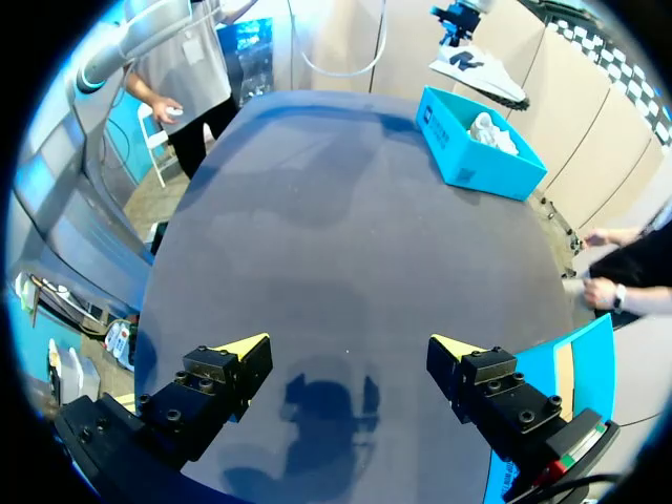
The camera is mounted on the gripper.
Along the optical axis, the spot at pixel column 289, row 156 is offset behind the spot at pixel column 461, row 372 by 41.0 cm.
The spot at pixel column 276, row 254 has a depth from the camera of 35.8 cm.
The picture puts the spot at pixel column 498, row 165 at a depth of 41.1 cm.
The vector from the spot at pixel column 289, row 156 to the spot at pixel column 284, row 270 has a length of 30.2 cm.
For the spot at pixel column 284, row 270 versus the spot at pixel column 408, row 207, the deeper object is the spot at pixel column 408, row 207.
